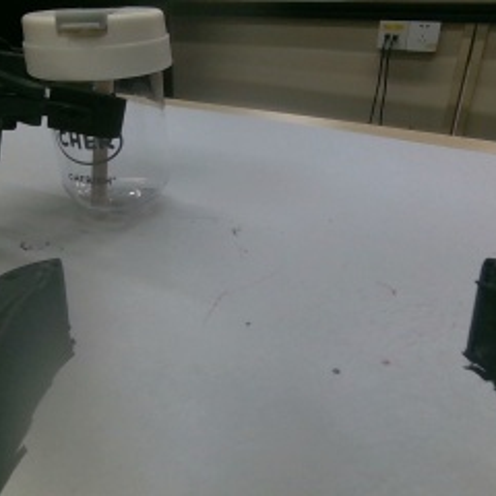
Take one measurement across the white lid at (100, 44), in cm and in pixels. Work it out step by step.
Physical size: about 7.8 cm
Endpoints: (23, 44), (168, 44)
Size in pixels = 168 - 23 = 145 px
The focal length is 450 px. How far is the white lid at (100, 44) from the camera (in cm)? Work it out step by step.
Depth = focal length * physical size / size in pixels = 450 * 7.8 / 145 = 24.2 cm
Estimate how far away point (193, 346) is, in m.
0.198
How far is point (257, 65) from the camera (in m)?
1.560
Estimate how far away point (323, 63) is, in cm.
146.5
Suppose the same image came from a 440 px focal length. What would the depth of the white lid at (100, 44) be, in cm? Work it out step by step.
Depth = focal length * physical size / size in pixels = 440 * 7.8 / 145 = 23.7 cm
